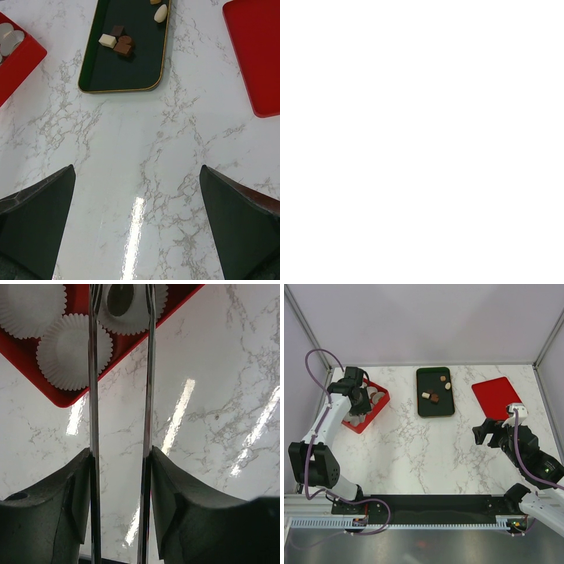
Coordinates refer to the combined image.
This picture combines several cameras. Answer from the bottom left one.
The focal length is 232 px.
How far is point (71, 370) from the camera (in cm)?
26.2
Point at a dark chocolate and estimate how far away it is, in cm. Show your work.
Position in the image: (121, 296)
Edges: (107, 298), (132, 298)
Size in pixels = 132 − 107 = 25 px
Real size ≈ 2.5 cm
Distance = focal length × real size / size in pixels = 232 × 2.5 / 25 = 23.2 cm
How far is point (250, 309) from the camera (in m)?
0.245
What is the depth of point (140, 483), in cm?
33.3
